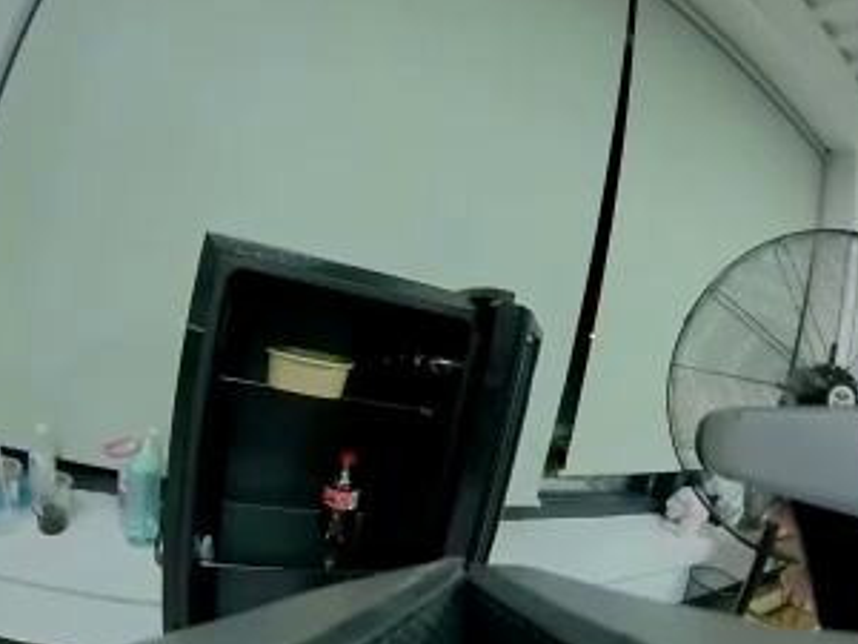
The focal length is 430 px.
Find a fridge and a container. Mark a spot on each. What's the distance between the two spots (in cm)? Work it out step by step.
Fridge: pixel (427, 413), depth ~ 64.7 cm
Container: pixel (307, 373), depth ~ 54.3 cm
Offset across the image ~ 16.5 cm
Depth offset = 64.7 - 54.3 = 10.4 cm
Total distance = sqrt(offset across the image**2 + depth offset**2) = sqrt(16.5**2 + 10.4**2) = 19.5 cm
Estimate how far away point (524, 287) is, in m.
1.256
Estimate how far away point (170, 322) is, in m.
0.899
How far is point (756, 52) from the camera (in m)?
1.599
